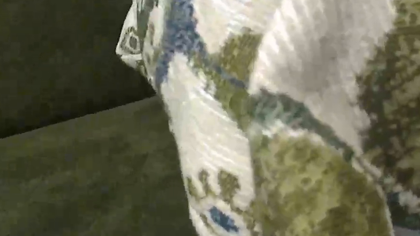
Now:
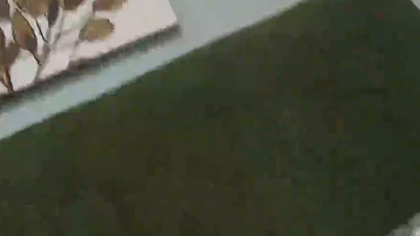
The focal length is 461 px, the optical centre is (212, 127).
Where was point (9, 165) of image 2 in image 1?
out of view
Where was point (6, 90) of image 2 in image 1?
out of view
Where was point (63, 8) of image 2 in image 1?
out of view
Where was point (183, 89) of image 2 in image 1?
out of view
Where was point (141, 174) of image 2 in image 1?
out of view
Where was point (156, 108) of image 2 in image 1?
out of view
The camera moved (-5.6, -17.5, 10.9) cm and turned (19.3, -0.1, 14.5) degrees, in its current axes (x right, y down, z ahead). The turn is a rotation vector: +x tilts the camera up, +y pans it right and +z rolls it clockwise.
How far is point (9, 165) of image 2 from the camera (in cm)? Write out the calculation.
Same point in image 1: out of view, so can't triangulate
Estimated depth: about 55.0 cm
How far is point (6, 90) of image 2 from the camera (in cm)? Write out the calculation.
Same point in image 1: out of view, so can't triangulate
Estimated depth: about 86.9 cm
